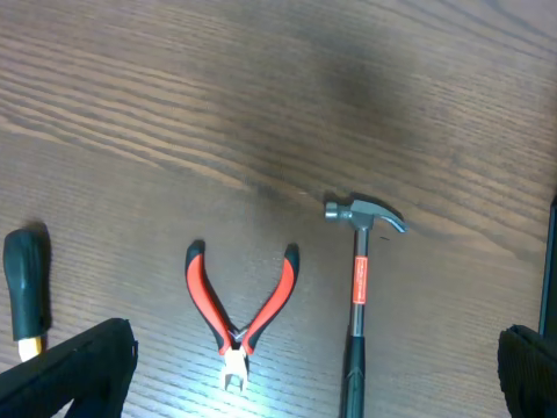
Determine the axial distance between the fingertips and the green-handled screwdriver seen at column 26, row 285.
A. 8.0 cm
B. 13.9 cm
B
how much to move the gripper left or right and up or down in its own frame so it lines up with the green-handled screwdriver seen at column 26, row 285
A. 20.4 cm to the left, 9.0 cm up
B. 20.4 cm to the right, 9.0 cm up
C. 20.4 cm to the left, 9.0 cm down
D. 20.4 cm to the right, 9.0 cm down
C
